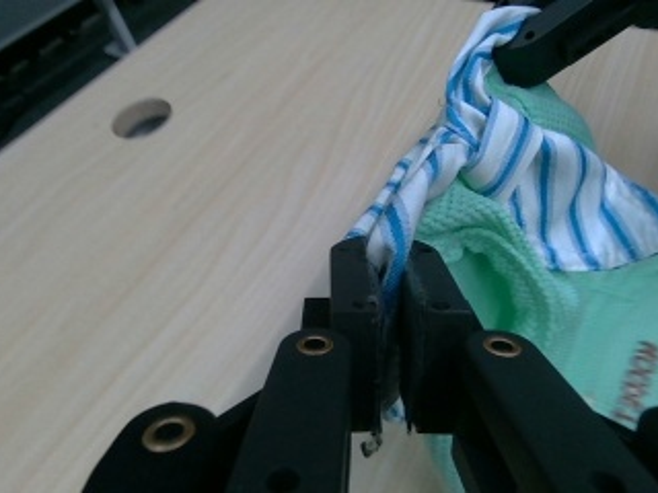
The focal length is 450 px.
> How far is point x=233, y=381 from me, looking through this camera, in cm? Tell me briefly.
The camera is separated from point x=233, y=381 by 22.7 cm.
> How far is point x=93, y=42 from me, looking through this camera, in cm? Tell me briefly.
The camera is separated from point x=93, y=42 by 182.4 cm.
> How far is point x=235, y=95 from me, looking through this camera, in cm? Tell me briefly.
The camera is separated from point x=235, y=95 by 36.6 cm.
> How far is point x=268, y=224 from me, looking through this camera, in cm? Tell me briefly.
The camera is separated from point x=268, y=224 by 28.3 cm.
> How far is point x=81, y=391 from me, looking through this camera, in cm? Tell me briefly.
The camera is separated from point x=81, y=391 by 23.5 cm.
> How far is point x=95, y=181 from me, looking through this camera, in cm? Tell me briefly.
The camera is separated from point x=95, y=181 by 32.8 cm.
